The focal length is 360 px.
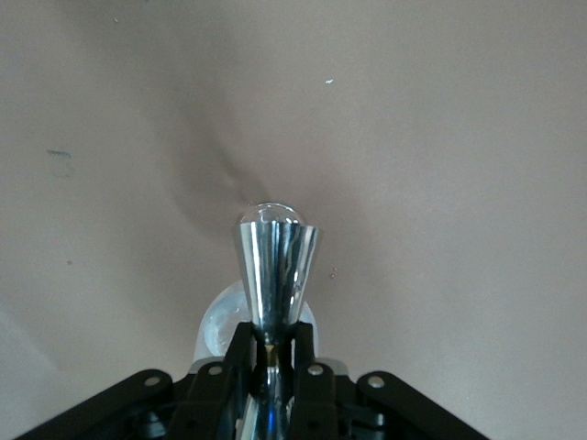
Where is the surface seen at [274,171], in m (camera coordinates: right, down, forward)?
(-0.020, -0.047, 0.325)

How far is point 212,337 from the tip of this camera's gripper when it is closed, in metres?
0.075

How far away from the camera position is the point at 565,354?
0.434m

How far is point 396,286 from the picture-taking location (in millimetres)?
384

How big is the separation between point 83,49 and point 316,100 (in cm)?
18.9

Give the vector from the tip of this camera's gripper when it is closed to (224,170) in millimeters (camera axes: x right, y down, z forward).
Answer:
(-55, -111, 159)

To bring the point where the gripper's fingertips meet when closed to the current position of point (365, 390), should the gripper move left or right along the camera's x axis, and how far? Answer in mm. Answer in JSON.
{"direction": "right", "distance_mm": 31}

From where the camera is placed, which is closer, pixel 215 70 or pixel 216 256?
pixel 215 70

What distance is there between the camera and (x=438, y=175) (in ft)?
1.071

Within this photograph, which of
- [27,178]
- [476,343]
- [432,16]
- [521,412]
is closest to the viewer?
[432,16]

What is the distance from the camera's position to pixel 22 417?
19.02 inches

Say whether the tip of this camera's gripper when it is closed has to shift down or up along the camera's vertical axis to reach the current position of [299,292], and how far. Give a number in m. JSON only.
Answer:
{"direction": "up", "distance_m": 0.033}

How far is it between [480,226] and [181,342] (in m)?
0.355

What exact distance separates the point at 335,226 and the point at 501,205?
0.161m

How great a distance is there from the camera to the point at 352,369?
44.4 cm

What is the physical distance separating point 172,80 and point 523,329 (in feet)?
1.503

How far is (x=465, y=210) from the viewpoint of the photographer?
1.126 feet

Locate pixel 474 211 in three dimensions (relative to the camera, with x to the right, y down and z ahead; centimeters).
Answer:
(17.3, -1.2, 34.4)

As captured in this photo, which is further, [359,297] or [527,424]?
[527,424]

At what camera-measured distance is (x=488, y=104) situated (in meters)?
0.298

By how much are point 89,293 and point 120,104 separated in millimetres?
215

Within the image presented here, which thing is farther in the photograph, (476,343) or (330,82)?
(476,343)

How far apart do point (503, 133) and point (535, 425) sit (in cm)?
43.9

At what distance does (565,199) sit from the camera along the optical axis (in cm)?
33.8

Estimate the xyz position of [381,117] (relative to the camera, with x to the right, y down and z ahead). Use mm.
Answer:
(72, -91, 303)

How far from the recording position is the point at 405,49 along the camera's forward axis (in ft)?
0.913

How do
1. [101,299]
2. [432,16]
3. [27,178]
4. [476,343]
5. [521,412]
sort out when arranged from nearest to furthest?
[432,16]
[27,178]
[101,299]
[476,343]
[521,412]
